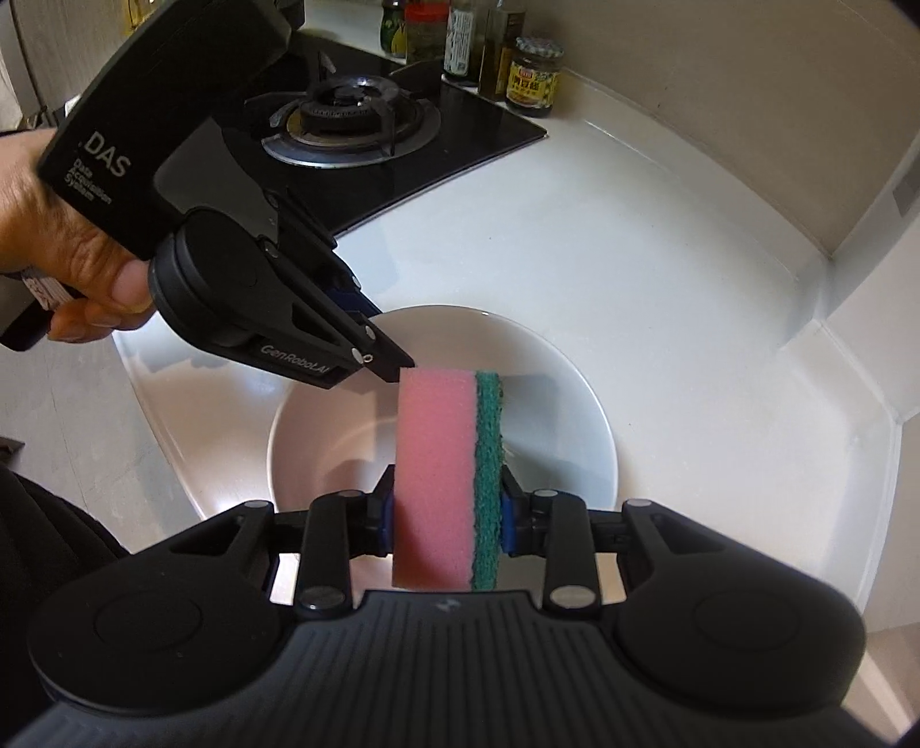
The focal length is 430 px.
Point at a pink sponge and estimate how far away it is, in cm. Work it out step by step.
Pixel: (436, 430)
Opposite edges: (395, 479), (474, 480)
Size in the image = sqrt((474 - 395)^2 + (480 - 479)^2) = 79 px
True size ≈ 2.2 cm
Depth = focal length * true size / size in the image = 430 * 2.2 / 79 = 12.0 cm
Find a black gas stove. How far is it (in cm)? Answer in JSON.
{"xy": [340, 130], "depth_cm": 39.3}
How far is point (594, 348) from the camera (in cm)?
30.4
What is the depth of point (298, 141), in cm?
38.6
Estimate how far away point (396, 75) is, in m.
0.404
